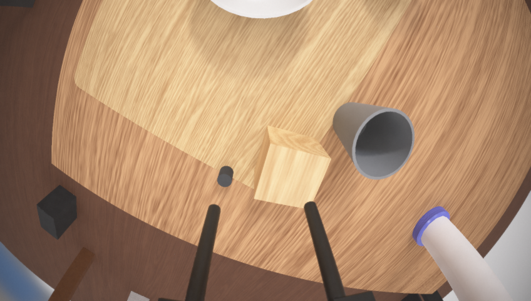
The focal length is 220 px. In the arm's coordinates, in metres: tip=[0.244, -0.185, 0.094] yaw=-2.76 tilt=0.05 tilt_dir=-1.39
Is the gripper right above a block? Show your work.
Block: at (289, 168)
Where the gripper would land: (259, 141)
Gap right in the image ≈ 0.028 m
Gap up in the image ≈ -0.007 m
Image right, in the arm's axes = (cos(yaw), sin(yaw)) = (cos(-2.76), sin(-2.76)) = (-0.928, -0.372)
Image up, in the arm's axes = (-sin(yaw), cos(yaw)) = (0.372, -0.928)
Move = gap right * image right + gap up * image up = 0.028 * (-0.928, -0.372) + (-0.007) * (0.372, -0.928) = (-0.029, -0.004) m
Target = tip + move = (0.244, -0.185) + (-0.029, -0.004) = (0.215, -0.189) m
Length of the move = sqrt((-0.029)^2 + (-0.004)^2) = 0.029 m
Lined up (within 0.02 m)? 0.029 >= 0.02, so no
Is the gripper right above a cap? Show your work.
Cap: at (225, 176)
Where the gripper would land: (259, 141)
Gap right in the image ≈ -0.041 m
Gap up in the image ≈ -0.035 m
Image right, in the arm's axes = (cos(yaw), sin(yaw)) = (cos(-2.76), sin(-2.76)) = (-0.928, -0.372)
Image up, in the arm's axes = (-sin(yaw), cos(yaw)) = (0.372, -0.928)
Move = gap right * image right + gap up * image up = -0.041 * (-0.928, -0.372) + (-0.035) * (0.372, -0.928) = (0.025, 0.048) m
Target = tip + move = (0.244, -0.185) + (0.025, 0.048) = (0.269, -0.137) m
Length of the move = sqrt(0.025^2 + 0.048^2) = 0.054 m
Lined up (within 0.02 m)? 0.054 >= 0.02, so no
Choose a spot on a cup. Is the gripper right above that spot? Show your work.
Cup: at (376, 138)
Where the gripper would land: (259, 141)
Gap right in the image ≈ 0.136 m
Gap up in the image ≈ 0.010 m
Image right, in the arm's axes = (cos(yaw), sin(yaw)) = (cos(-2.76), sin(-2.76)) = (-0.928, -0.372)
Image up, in the arm's axes = (-sin(yaw), cos(yaw)) = (0.372, -0.928)
Move = gap right * image right + gap up * image up = 0.136 * (-0.928, -0.372) + 0.010 * (0.372, -0.928) = (-0.122, -0.060) m
Target = tip + move = (0.244, -0.185) + (-0.122, -0.060) = (0.122, -0.245) m
Length of the move = sqrt((-0.122)^2 + (-0.060)^2) = 0.136 m
Lined up (within 0.02 m)? 0.136 >= 0.02, so no
